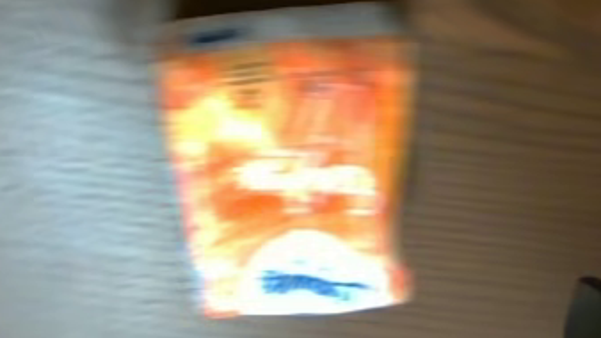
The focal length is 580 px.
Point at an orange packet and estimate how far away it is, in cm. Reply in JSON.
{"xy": [290, 79], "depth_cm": 11.9}
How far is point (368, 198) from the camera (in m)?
0.13
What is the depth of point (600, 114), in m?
0.16
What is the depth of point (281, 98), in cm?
12.0
